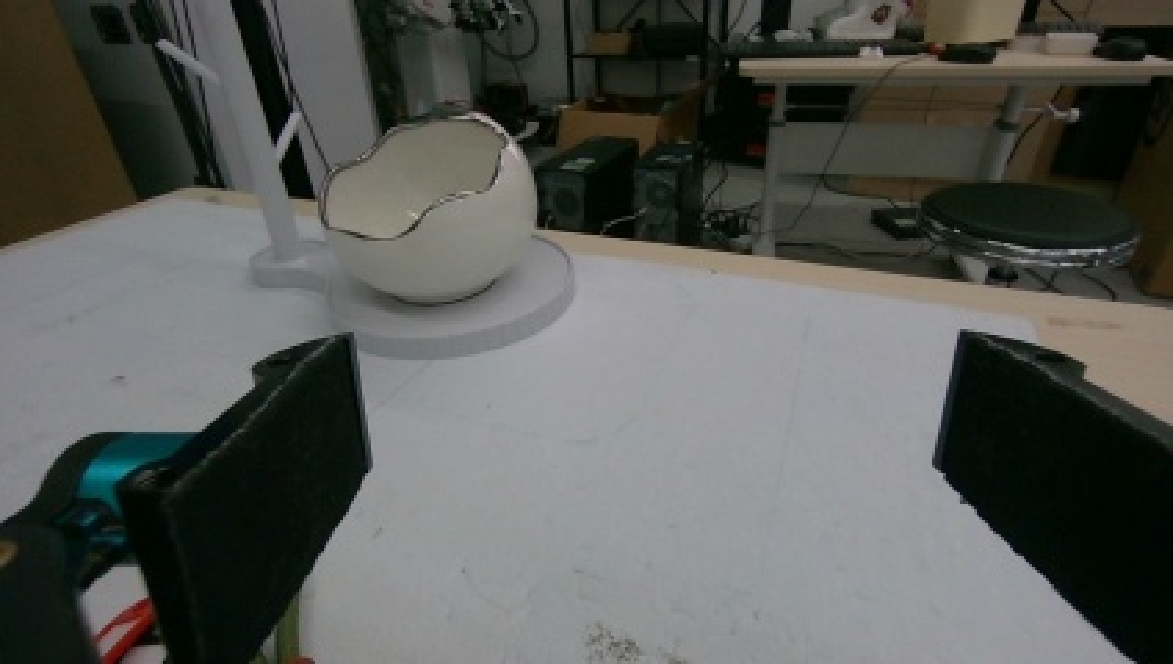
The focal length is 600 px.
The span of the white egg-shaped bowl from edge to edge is 0.125 m.
